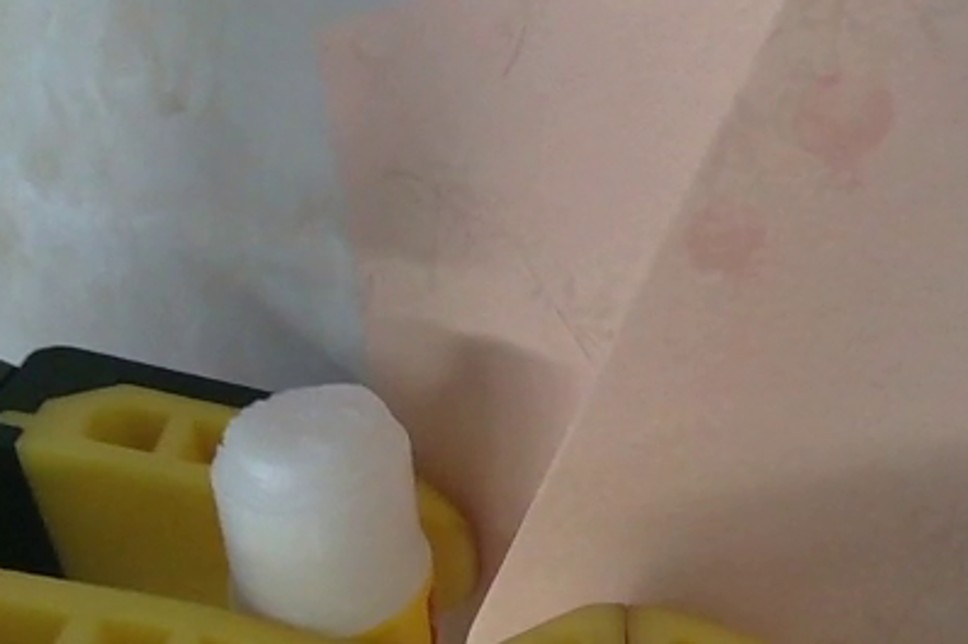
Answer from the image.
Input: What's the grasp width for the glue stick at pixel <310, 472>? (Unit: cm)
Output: 2.2 cm
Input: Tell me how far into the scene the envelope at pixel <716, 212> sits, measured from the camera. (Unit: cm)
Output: 10.8 cm
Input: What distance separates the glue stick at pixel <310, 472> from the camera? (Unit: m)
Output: 0.108 m
